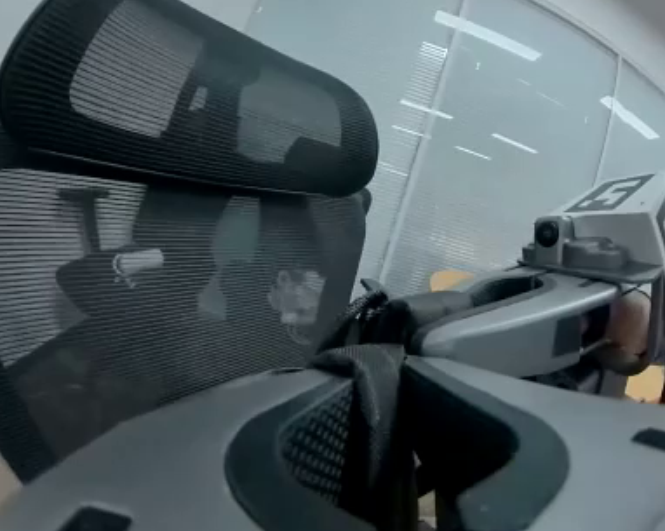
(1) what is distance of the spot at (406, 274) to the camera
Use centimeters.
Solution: 139.1
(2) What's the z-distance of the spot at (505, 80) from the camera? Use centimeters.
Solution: 97.6
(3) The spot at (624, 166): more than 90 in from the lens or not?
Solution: no
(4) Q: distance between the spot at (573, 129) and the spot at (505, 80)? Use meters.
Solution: 0.513
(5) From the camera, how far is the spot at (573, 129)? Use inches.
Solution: 38.2
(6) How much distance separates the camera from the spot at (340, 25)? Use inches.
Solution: 40.8
